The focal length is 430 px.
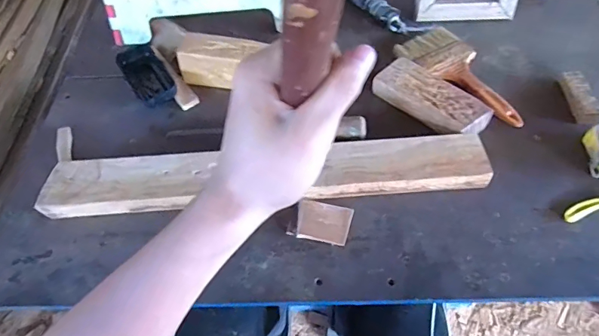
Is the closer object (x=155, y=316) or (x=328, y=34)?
(x=328, y=34)

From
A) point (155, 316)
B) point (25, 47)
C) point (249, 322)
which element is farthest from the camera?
point (25, 47)

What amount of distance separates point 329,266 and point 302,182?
0.677ft

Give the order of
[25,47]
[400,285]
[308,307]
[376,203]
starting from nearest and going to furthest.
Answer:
[400,285] < [376,203] < [308,307] < [25,47]

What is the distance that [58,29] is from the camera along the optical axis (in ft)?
4.731

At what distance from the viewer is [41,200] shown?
460 millimetres

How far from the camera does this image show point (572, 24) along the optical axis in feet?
2.117

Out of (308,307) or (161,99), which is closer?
(161,99)

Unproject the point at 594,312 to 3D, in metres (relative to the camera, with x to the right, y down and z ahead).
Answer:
(0.773, 0.379, 1.130)

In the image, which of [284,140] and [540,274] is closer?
[284,140]

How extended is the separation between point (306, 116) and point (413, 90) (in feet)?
1.110

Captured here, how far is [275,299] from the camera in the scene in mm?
406

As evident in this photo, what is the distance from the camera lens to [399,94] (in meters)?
0.526

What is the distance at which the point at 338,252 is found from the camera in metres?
0.433

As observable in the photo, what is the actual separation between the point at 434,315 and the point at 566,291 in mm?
186

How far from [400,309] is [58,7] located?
1.589 meters

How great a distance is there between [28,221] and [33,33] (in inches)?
47.94

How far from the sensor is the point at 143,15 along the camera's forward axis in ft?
1.983

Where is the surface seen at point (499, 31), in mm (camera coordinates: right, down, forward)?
(288, -198, 622)

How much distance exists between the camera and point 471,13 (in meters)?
0.629

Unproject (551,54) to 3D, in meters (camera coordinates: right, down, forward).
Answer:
(0.347, -0.156, 0.592)

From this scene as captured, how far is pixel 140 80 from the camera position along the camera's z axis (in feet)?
1.899

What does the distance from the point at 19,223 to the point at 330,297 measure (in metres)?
0.340
